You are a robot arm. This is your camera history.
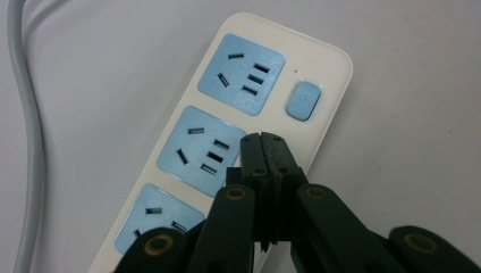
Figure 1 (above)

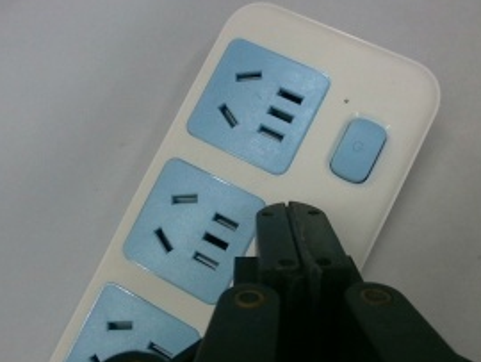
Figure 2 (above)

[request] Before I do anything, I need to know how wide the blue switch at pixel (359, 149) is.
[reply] 0.5 inches
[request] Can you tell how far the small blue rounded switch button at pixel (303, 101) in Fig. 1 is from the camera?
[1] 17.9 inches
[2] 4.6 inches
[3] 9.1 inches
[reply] 2
